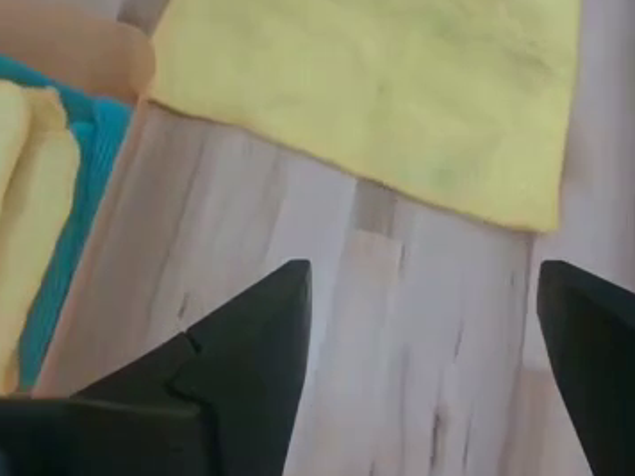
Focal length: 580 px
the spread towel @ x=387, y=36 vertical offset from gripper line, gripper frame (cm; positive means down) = -0.6
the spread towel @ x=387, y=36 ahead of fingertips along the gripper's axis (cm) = 33.5
